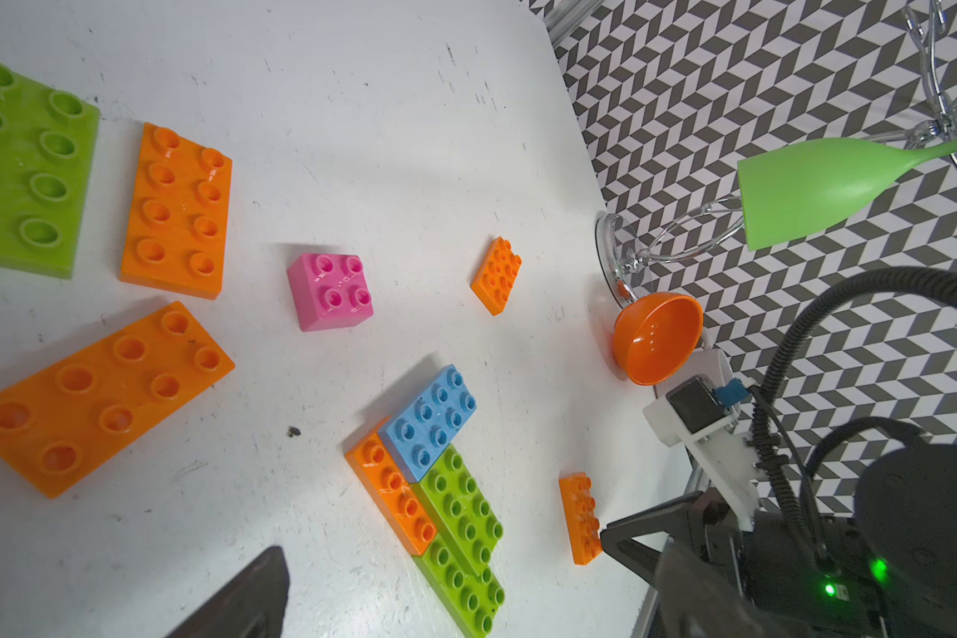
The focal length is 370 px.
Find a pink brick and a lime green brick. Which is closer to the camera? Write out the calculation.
Pink brick: pixel (331, 297), depth ~ 18.3 cm
Lime green brick: pixel (447, 491), depth ~ 20.8 cm
Compare the depths: 18.3 < 20.8
Answer: pink brick
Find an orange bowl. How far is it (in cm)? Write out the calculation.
Pixel: (658, 324)
Edges: (637, 300), (680, 366)
Size in pixels = sqrt((680 - 637)**2 + (366 - 300)**2) = 79 px
True size ~ 9.8 cm
Distance from the camera = focal length * true size / size in pixels = 370 * 9.8 / 79 = 45.9 cm
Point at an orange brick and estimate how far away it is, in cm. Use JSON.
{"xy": [72, 415], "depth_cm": 11.8}
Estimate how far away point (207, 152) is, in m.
0.16
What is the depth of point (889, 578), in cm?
18.4
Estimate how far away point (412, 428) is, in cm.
19.9
